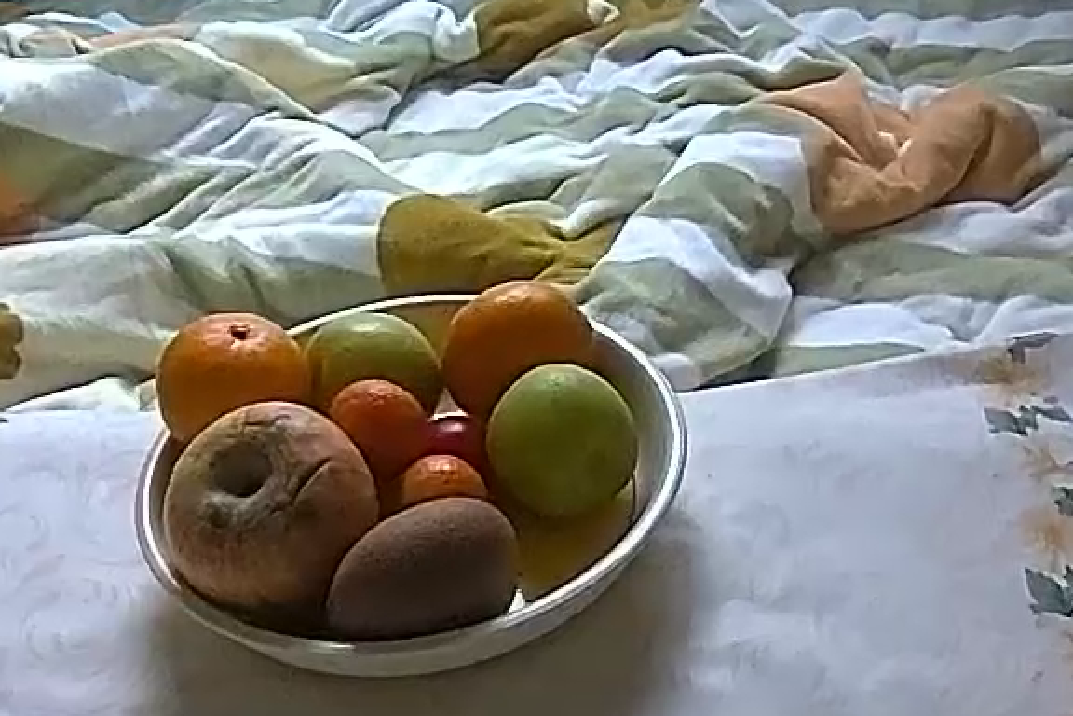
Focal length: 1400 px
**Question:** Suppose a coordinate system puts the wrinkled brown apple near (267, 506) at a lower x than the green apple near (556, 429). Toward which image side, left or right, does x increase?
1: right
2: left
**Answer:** 1

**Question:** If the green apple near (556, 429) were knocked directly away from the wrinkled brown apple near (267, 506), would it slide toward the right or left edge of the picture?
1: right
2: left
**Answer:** 1

